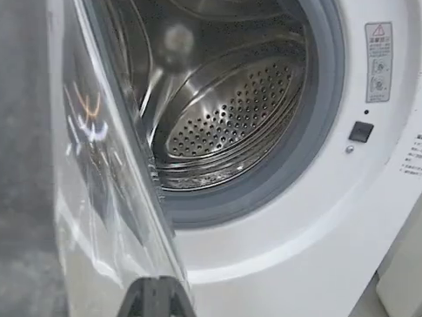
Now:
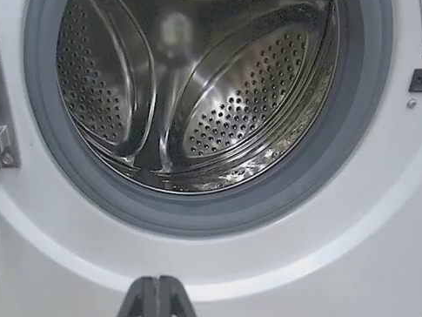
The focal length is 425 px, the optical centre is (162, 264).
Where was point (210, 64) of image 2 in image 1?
[202, 77]
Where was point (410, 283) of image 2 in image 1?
[328, 300]
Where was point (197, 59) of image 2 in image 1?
[192, 69]
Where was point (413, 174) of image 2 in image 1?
[343, 208]
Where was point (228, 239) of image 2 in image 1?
[181, 232]
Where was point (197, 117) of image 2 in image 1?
[183, 121]
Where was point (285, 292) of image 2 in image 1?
[222, 287]
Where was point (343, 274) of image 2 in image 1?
[272, 282]
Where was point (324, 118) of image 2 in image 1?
[278, 146]
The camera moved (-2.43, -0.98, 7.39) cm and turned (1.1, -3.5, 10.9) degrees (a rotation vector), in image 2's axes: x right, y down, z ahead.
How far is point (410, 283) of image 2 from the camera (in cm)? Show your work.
In image 1: (328, 300)
Lens distortion: too large to triangulate
Depth by eye ≈ 51.5 cm
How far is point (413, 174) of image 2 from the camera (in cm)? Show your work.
In image 1: (343, 208)
Lens distortion: too large to triangulate
Depth by eye ≈ 44.0 cm
